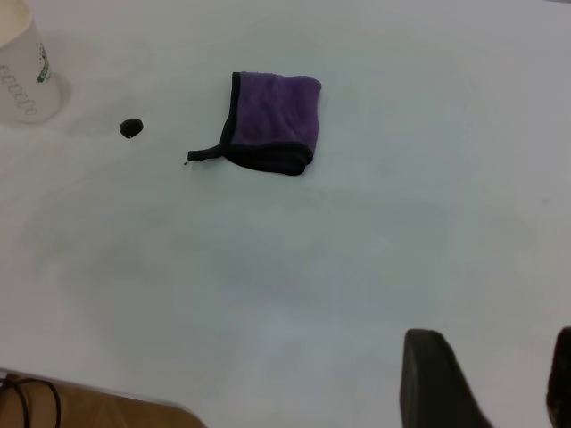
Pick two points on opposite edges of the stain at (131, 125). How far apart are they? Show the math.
True span ≈ 2.5 cm
Endpoints: (123, 135), (138, 119)
Apparent span = √((138 − 123)² + (135 − 119)²) = 22 px
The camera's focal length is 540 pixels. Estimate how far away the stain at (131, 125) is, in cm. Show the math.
Distance from the camera = focal length × true span ÷ apparent span = 540 × 2.5 ÷ 22 = 61.4 cm
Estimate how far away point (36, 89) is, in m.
0.578
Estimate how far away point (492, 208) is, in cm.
53.8
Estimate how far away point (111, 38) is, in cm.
68.3
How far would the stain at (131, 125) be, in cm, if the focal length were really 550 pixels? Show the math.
Distance from the camera = focal length × true span ÷ apparent span = 550 × 2.5 ÷ 22 = 62.5 cm
